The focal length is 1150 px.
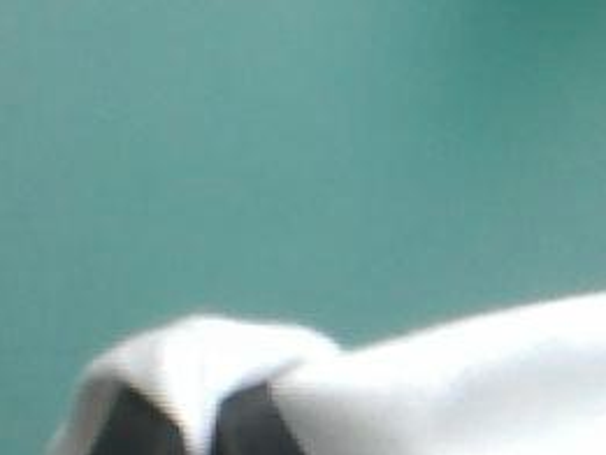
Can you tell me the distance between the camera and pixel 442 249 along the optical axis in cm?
62.3

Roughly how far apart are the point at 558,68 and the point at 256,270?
26.0cm

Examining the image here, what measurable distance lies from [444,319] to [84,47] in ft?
0.831

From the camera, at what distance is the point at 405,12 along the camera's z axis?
28.71 inches

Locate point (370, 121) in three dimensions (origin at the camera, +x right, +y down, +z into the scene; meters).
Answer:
(0.039, -0.061, 0.666)

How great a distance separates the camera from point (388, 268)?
0.608 meters

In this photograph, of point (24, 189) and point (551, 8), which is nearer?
point (24, 189)

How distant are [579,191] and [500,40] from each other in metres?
0.119

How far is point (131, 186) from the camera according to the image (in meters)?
0.600

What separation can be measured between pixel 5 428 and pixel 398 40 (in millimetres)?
347

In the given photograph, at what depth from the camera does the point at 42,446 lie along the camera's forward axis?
0.506 meters

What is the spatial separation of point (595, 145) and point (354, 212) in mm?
167

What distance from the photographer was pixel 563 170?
0.678m

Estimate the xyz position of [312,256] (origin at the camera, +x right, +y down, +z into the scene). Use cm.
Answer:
(0.5, 1.5, 60.0)

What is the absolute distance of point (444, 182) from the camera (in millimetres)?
652

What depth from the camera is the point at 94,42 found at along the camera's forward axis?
65.3cm

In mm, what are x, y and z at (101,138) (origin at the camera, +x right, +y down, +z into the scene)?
(-109, -48, 614)

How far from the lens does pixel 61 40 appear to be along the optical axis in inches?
25.52

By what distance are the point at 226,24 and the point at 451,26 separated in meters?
0.146

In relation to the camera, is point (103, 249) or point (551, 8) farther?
point (551, 8)
